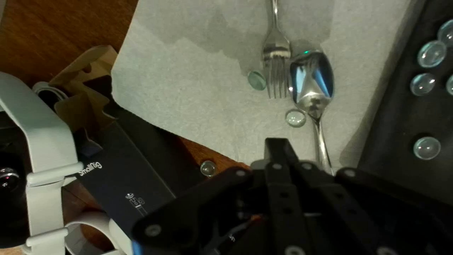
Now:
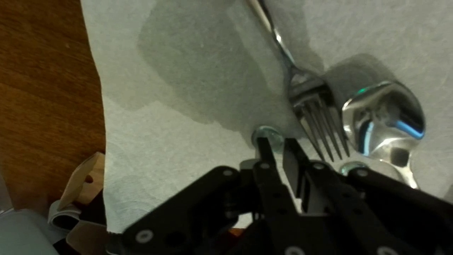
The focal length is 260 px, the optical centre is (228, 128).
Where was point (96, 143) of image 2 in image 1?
[111, 39]
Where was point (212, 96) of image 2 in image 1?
[222, 29]
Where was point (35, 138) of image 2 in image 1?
[54, 16]
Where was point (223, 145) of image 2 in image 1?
[214, 70]
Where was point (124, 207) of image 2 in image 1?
[123, 89]
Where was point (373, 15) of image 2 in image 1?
[335, 11]
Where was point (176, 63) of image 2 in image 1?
out of view
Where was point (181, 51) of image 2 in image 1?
out of view
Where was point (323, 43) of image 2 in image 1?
[304, 18]
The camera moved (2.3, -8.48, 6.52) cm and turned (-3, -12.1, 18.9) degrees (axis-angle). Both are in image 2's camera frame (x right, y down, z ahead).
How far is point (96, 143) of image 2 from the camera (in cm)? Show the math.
Match in image 1: (111, 39)
Lens distortion: small
Corrected for the turn = (111, 39) rotated by (3, 12.1, -18.9) degrees = (147, 63)
Parallax in y = 63 - 143 = -80 px
Pixels from centre = 63 - 128 = -65 px
Depth = (focal length × move down - pixels from centre × move ahead) / parallax = (260 × (-8.48) - (-65) × 6.52) / (-80) = (-2204.8 - (-423.8)) / (-80) = -1781 / (-80) = 22.3 cm
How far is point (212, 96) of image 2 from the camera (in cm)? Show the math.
Match in image 1: (222, 29)
Lens distortion: small
Corrected for the turn = (222, 29) rotated by (3, 12.1, -18.9) degrees = (242, 11)
Parallax in y = 11 - 96 = -85 px
Pixels from centre = 11 - 128 = -117 px
Depth = (focal length × move down - pixels from centre × move ahead) / parallax = (260 × (-8.48) - (-117) × 6.52) / (-85) = (-2204.8 - (-762.84)) / (-85) = -1441.96 / (-85) = 17.0 cm
